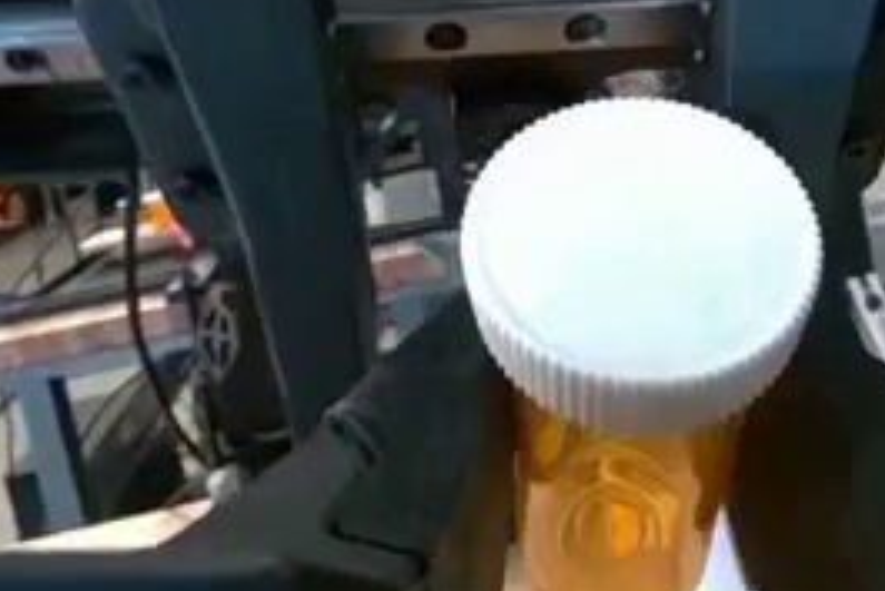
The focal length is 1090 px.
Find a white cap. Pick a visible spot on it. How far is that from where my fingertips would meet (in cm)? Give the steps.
Where the fingertips would meet: at (639, 342), depth ~ 11.0 cm
White cap: at (639, 245), depth ~ 7.7 cm
Ahead = object depth - fingertip depth = 7.7 - 11.0 = -3.3 cm
Right of the fingertips ~ -0.3 cm
Down from the fingertips ~ -1.3 cm
Distance = sqrt(ahead**2 + right**2 + down**2) = sqrt((-3.3)**2 + (-0.3)**2 + (-1.3)**2) = 3.6 cm
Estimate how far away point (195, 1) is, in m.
0.13
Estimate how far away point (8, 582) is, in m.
0.03
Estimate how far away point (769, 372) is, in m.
0.07
